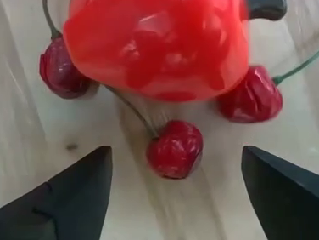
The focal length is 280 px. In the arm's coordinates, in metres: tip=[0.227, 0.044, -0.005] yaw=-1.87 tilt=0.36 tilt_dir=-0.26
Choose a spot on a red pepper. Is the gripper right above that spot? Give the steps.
Red pepper: at (161, 26)
Going straight down, the gripper lands at: (185, 157)
Offset right in the image ≈ -0.010 m
Offset up in the image ≈ 0.039 m
Image right, in the arm's axes = (cos(yaw), sin(yaw)) = (cos(-1.87), sin(-1.87)) = (-0.295, -0.956)
Image up, in the arm's axes = (-sin(yaw), cos(yaw)) = (0.956, -0.295)
Move = offset right × image right + offset up × image up = -0.010 × (-0.295, -0.956) + 0.039 × (0.956, -0.295) = (0.040, -0.002) m
Goal = tip + move = (0.227, 0.044) + (0.040, -0.002) = (0.267, 0.042) m
Length of the move = √(0.040² + (-0.002)²) = 0.040 m
Lined up (within 0.02 m)? 0.040 ≥ 0.02, so no
